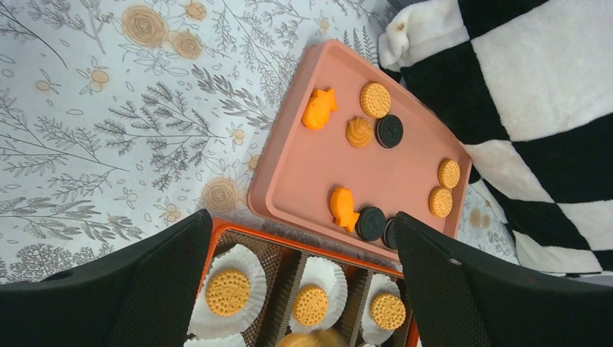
Prompt: To crop the black cookie @ (388, 126) out of the photo while keeping the orange cookie @ (228, 288), which edge should you trim from: top or bottom?
(A) top
(B) bottom
Response: A

Prompt: A person stands across from the camera looking straight at it. To that person, is the orange cookie @ (228, 288) on the left or right side of the black cookie @ (388, 126)?
(A) right
(B) left
Response: A

